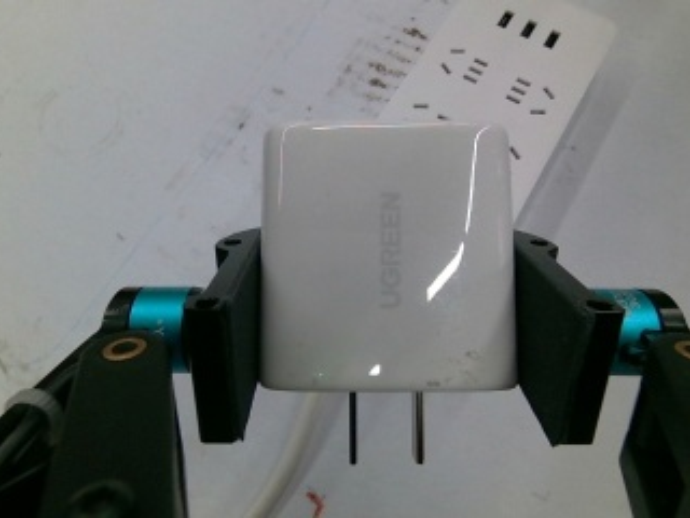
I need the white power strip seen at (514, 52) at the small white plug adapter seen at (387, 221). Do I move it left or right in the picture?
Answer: Left
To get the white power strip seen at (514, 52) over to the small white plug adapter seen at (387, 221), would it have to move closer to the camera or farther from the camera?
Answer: Closer
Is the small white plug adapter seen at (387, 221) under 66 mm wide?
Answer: Yes
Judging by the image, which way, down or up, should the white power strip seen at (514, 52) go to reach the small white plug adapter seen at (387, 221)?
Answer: Down
